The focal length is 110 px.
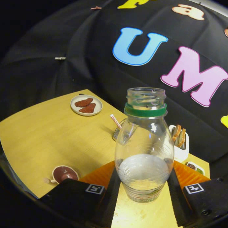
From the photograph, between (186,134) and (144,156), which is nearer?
(144,156)

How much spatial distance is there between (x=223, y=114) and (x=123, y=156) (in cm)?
70.2

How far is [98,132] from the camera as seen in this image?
1.790ft

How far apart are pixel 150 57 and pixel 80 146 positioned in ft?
2.095

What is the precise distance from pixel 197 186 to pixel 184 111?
604 mm

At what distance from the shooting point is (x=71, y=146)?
43.4cm

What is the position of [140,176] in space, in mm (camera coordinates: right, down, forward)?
(20, 67, 84)

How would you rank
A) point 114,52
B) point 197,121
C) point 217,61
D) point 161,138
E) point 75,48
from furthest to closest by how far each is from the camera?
point 75,48 > point 114,52 > point 197,121 > point 217,61 > point 161,138

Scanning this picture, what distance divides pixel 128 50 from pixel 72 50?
0.575 metres

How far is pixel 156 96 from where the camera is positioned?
76 millimetres

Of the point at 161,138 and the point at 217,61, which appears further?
the point at 217,61

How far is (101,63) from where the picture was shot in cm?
70.6

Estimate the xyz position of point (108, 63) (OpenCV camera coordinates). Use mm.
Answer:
(-62, -394, 677)

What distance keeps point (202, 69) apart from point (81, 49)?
0.926m

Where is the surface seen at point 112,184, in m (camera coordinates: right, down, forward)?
(-0.008, 0.077, 0.084)

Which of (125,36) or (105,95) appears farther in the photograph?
(105,95)

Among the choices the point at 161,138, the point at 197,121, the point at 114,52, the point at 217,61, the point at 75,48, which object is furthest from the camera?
the point at 75,48

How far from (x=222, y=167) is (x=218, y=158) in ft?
0.352

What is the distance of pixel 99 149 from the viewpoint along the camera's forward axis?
0.458 meters

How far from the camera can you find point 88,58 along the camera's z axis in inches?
29.60

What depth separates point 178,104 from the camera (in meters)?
0.540

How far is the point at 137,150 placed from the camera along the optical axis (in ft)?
0.279

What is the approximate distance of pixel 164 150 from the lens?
8.1 centimetres
